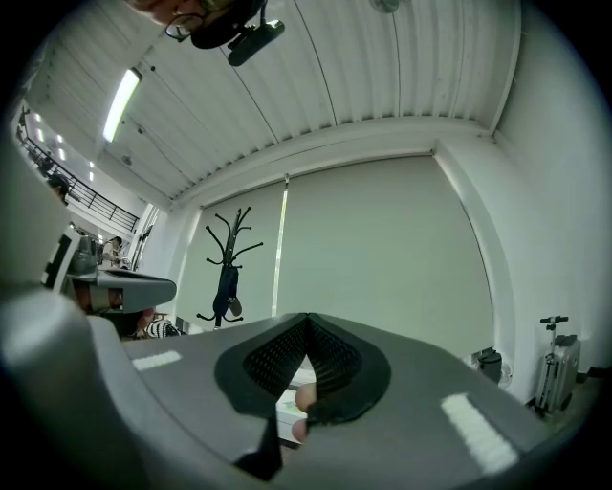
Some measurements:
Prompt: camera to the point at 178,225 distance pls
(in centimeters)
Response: Its depth is about 198.0 cm.

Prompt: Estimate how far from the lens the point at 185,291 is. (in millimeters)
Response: It's roughly 1585 mm from the lens.

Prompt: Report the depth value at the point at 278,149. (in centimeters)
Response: About 149.9 cm from the camera.

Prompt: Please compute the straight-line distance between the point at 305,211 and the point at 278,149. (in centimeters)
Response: About 85.2 cm, straight-line.

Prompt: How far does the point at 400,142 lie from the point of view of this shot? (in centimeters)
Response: Roughly 116.3 cm.

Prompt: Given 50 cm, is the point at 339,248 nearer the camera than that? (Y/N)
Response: N

